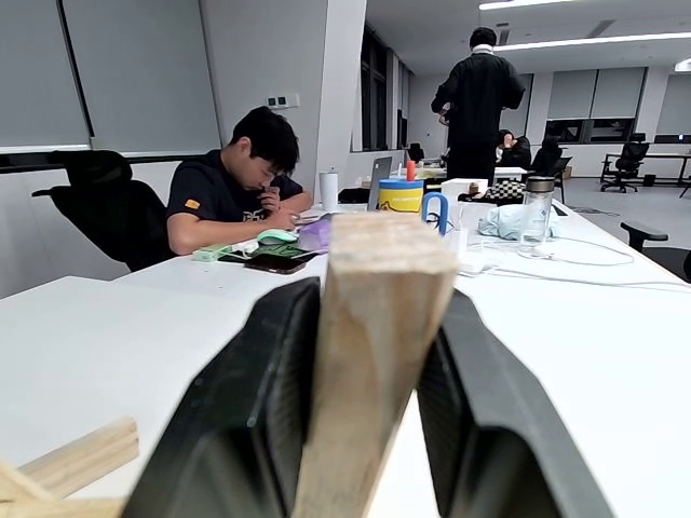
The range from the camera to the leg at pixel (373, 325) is 6.6 cm.
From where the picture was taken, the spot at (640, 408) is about 32.8 cm away.
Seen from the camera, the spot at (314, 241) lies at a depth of 87.0 cm.
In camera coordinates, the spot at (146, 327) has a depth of 49.7 cm.
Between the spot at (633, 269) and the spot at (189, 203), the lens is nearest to the spot at (633, 269).
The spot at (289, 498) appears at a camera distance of 6.4 cm.
